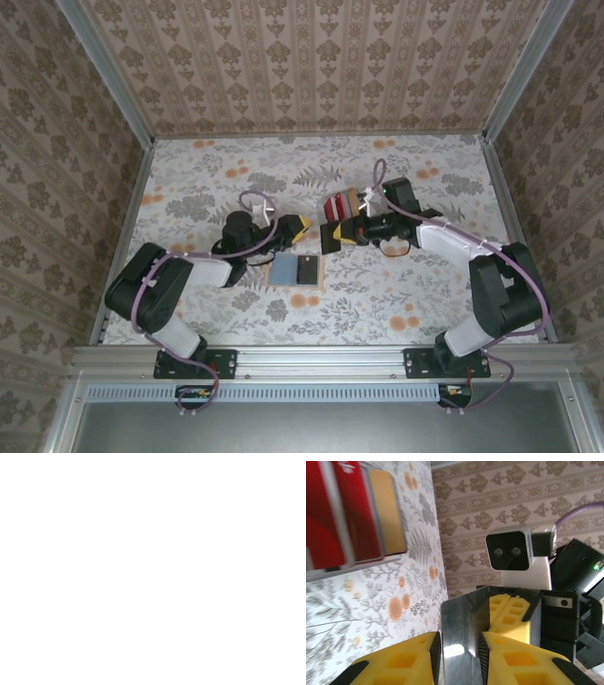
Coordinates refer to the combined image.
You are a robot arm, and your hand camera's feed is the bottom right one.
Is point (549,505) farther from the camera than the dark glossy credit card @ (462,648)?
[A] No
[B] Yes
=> B
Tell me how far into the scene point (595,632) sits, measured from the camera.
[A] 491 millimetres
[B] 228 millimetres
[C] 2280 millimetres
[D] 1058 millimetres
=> B
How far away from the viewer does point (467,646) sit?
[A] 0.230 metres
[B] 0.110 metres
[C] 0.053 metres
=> B
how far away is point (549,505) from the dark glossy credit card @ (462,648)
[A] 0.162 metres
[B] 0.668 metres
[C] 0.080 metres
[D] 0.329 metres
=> B
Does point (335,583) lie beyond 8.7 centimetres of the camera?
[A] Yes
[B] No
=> A
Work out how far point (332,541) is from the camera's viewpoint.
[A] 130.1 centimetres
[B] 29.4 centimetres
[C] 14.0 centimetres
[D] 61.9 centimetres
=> C
